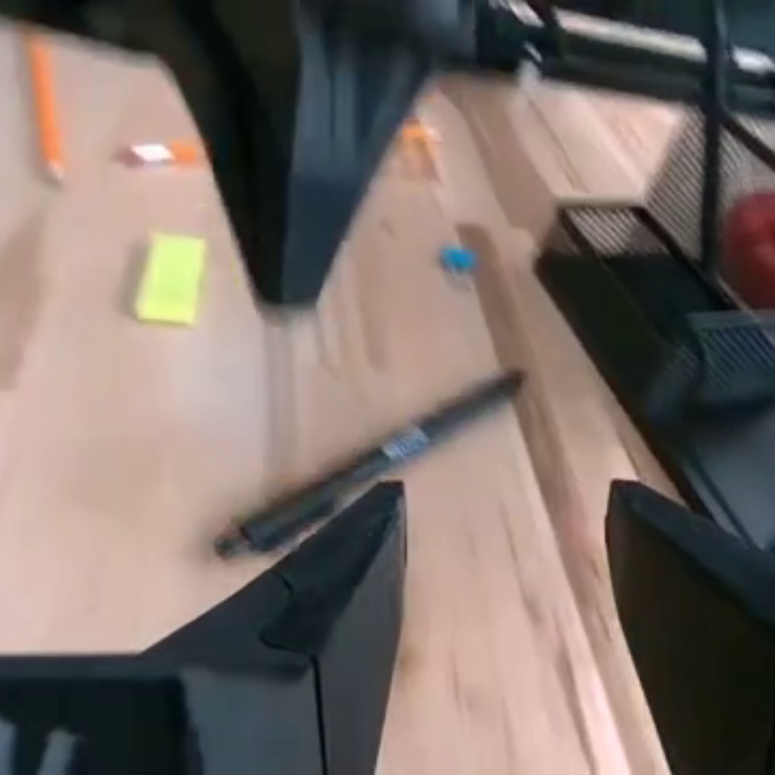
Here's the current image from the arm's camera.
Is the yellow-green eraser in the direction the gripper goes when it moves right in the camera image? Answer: no
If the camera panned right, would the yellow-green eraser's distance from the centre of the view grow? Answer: yes
